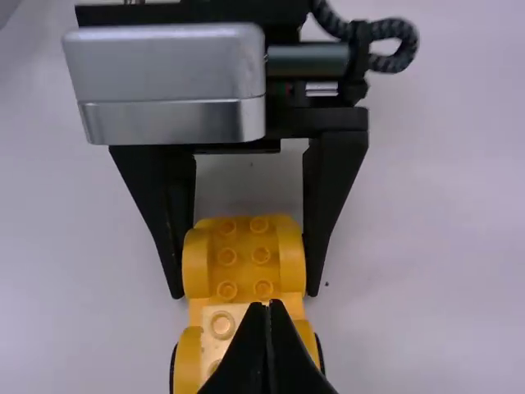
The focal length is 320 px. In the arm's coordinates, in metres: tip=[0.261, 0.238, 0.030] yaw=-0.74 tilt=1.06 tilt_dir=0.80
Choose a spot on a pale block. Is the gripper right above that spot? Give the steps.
Pale block: pixel (221, 319)
Going straight down, the gripper lands at: (261, 358)
Gap right in the picture ≈ -0.017 m
Gap up in the picture ≈ 0.011 m
Picture right, in the arm's axes = (cos(yaw), sin(yaw)) = (cos(-0.74), sin(-0.74)) = (0.738, -0.674)
Picture up, in the arm's axes = (-sin(yaw), cos(yaw)) = (0.674, 0.738)
Move = gap right × picture right + gap up × picture up = -0.017 × (0.738, -0.674) + 0.011 × (0.674, 0.738) = (-0.005, 0.020) m
Goal = tip + move = (0.261, 0.238) + (-0.005, 0.020) = (0.256, 0.258) m
Length of the move = √((-0.005)² + 0.020²) = 0.021 m
Lined up (within 0.02 m)? 0.021 ≥ 0.02, so no
